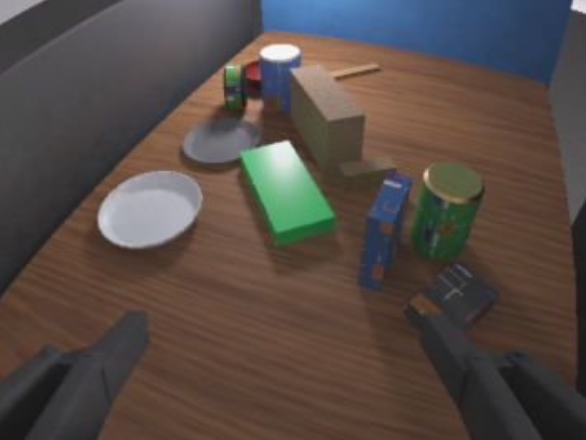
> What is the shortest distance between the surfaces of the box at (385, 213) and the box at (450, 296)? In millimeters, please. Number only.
40
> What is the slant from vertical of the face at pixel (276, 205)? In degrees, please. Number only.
89
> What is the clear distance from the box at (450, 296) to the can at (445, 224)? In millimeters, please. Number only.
18
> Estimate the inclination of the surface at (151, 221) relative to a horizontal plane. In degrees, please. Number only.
0
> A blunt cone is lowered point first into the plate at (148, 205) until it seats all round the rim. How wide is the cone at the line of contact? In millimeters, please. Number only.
151
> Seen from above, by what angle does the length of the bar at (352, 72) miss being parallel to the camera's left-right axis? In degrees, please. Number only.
26
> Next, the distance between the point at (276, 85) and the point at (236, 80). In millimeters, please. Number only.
70
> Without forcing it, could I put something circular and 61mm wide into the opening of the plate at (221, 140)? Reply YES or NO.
YES
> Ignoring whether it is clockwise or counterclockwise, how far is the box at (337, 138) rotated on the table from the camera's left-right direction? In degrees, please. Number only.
72
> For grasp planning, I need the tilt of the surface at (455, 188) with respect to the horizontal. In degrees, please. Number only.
1
